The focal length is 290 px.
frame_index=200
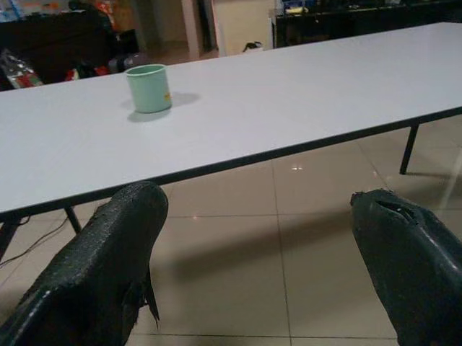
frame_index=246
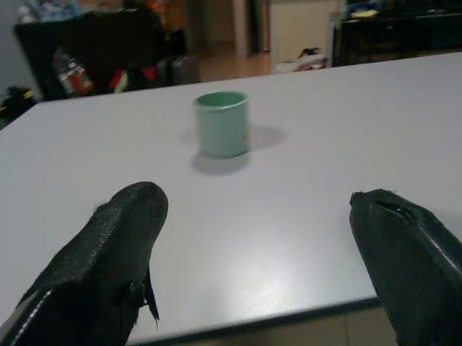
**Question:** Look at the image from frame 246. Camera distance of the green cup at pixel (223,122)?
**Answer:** That's 14.3 in.

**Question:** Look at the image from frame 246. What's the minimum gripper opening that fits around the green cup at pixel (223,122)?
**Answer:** About 2.6 in.

